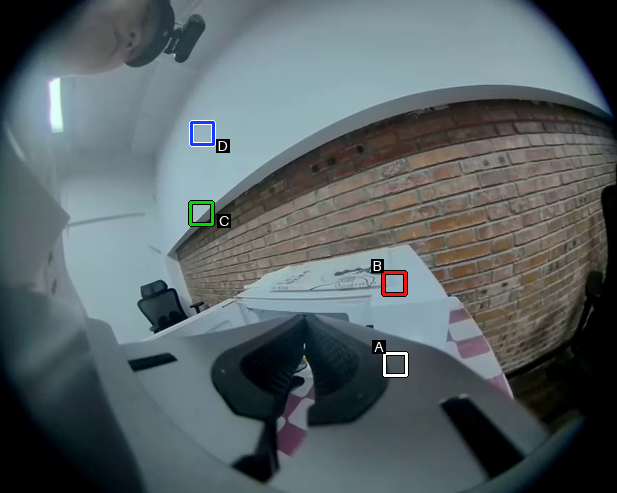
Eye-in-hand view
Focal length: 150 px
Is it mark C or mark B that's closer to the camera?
mark B
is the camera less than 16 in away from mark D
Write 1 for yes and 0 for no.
0
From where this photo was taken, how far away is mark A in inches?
about 1.8 in
